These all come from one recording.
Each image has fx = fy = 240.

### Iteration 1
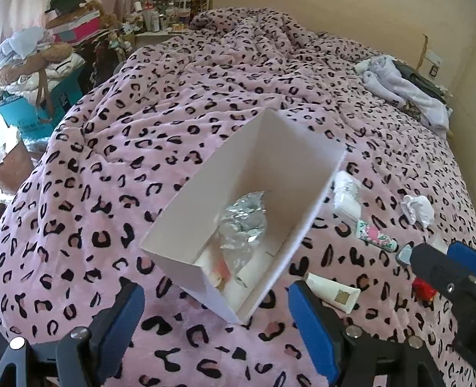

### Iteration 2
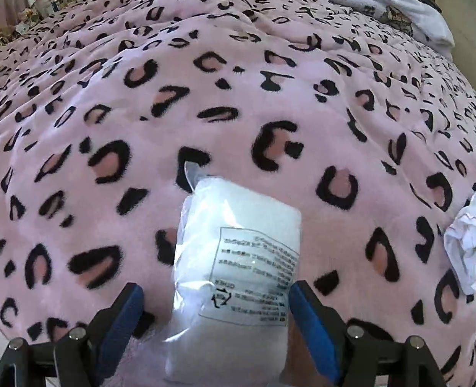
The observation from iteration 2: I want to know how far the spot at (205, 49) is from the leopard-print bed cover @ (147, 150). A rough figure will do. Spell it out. one hundred thirty millimetres
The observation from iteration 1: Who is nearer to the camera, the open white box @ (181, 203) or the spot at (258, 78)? the open white box @ (181, 203)
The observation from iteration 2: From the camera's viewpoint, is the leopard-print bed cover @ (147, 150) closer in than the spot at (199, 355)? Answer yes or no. no
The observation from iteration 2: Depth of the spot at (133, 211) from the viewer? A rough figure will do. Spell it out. one hundred thirty-four millimetres
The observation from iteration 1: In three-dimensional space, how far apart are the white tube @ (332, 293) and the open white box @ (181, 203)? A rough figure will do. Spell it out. two hundred eighty-six millimetres
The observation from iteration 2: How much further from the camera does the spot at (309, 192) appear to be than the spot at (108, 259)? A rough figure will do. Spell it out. twenty-seven millimetres
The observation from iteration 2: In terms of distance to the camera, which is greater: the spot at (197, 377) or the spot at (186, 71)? the spot at (186, 71)
